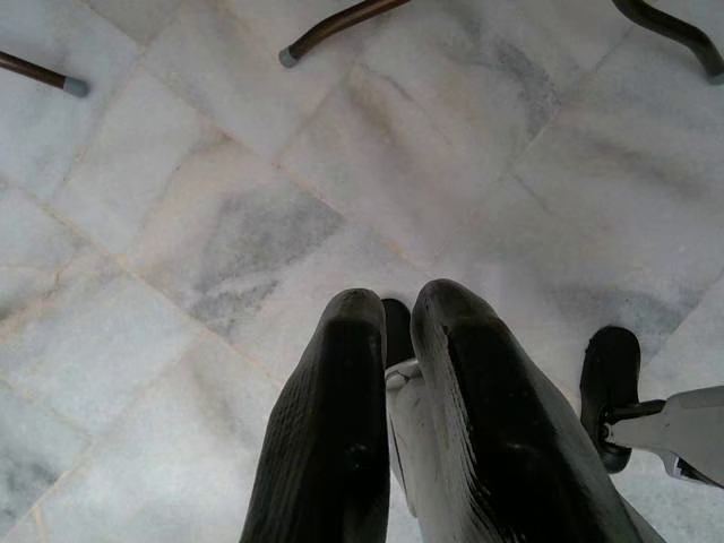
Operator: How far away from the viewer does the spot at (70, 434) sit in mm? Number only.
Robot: 675
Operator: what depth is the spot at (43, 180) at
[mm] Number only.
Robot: 708
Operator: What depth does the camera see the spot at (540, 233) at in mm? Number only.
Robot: 662
